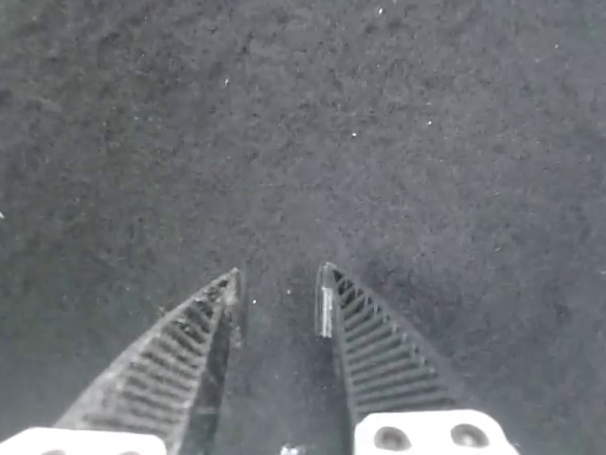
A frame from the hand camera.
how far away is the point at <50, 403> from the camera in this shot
143 mm.
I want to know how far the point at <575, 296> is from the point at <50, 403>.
169 mm.
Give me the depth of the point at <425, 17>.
151 mm.
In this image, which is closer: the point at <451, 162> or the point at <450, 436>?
The point at <450, 436>.
